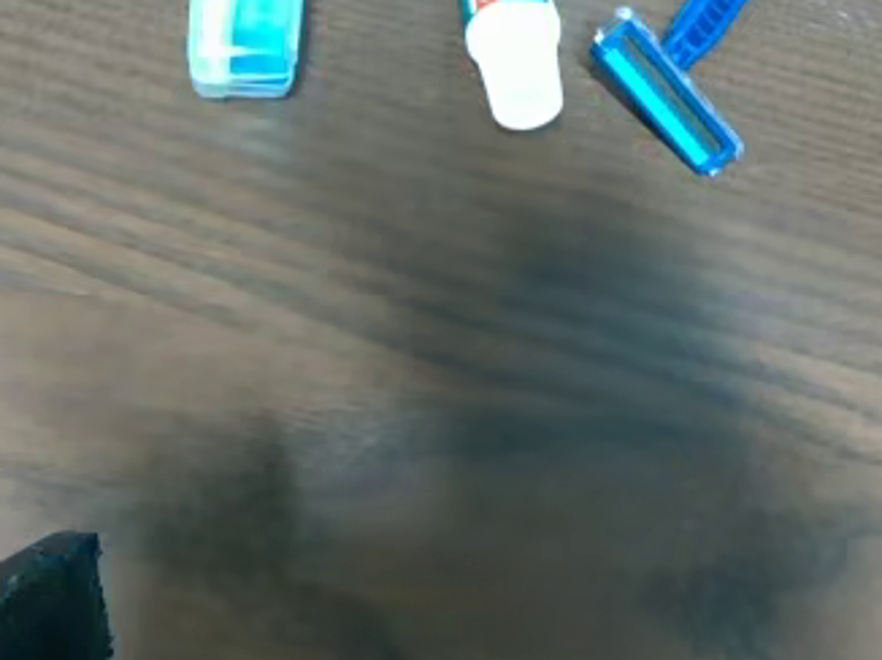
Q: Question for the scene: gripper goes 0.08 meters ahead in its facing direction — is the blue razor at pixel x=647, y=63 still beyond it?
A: yep
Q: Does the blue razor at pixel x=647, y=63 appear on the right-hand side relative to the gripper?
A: yep
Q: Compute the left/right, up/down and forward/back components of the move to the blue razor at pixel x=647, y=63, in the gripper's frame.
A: right 0.034 meters, up 0.023 meters and forward 0.137 meters
